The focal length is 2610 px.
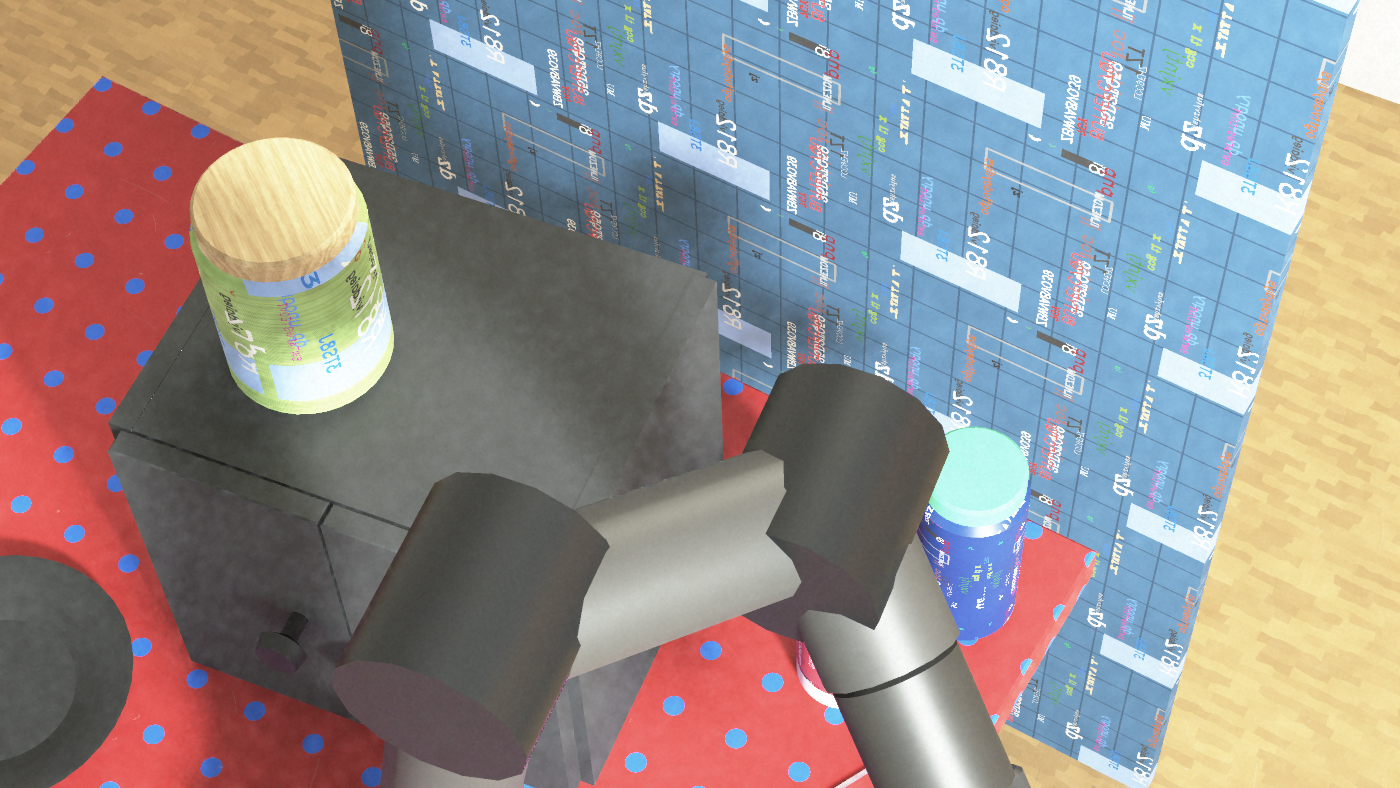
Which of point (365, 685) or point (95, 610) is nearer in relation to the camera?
point (365, 685)

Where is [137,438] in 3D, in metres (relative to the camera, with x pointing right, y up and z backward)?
(-0.284, -0.022, -1.318)

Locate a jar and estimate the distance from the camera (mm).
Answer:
(291, 275), 1227 mm

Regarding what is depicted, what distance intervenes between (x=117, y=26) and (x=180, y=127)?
3.697ft

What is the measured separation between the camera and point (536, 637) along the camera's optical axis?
37.00 inches

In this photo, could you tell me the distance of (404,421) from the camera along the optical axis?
1319mm

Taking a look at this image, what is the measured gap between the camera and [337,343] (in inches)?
50.28

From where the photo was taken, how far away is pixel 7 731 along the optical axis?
147.7 centimetres

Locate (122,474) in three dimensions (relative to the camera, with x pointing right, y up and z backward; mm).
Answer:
(-294, -41, -1331)

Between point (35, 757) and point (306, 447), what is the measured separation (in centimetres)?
29.0

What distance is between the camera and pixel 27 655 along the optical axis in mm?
1504

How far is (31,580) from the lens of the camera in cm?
152.0

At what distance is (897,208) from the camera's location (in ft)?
5.924

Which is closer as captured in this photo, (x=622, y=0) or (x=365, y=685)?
(x=365, y=685)

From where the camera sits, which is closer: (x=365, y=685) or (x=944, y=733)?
(x=365, y=685)

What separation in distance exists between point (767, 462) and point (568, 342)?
1.104ft

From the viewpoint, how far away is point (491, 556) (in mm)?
943

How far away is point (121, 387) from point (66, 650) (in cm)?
18.6
